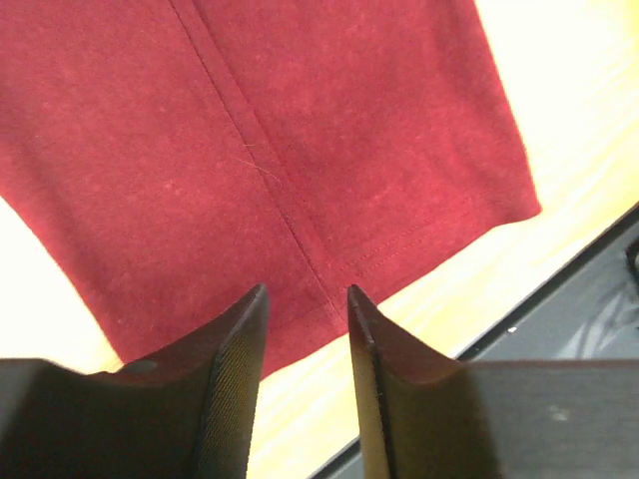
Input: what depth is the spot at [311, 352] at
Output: About 19.6 centimetres.
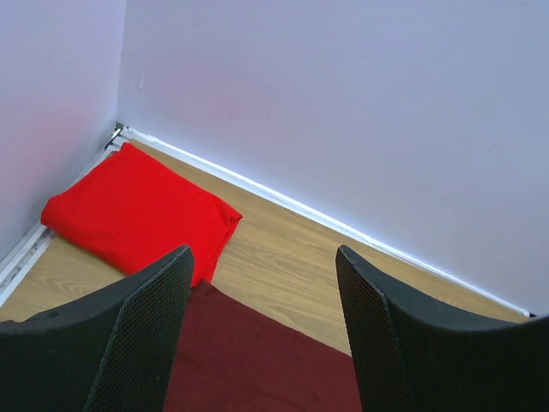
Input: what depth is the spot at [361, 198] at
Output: About 72.6 centimetres.
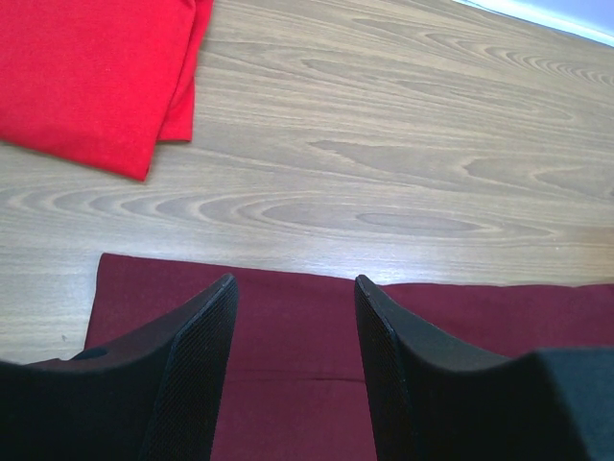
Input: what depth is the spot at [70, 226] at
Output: About 29.8 centimetres.
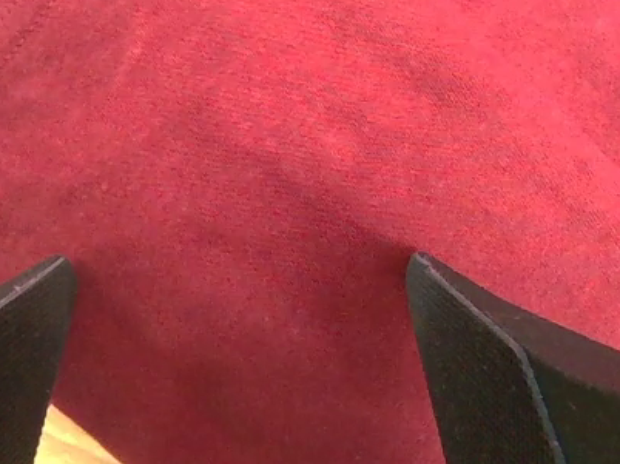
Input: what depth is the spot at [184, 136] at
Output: About 14.9 centimetres.
